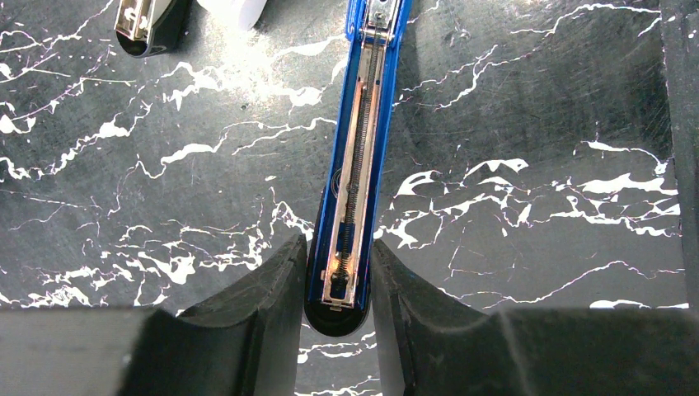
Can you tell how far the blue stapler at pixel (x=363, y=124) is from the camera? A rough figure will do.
Looks like 6 inches.
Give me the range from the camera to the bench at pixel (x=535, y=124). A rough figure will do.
I'd say 8 inches.
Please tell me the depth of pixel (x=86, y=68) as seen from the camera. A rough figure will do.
10 inches or so.
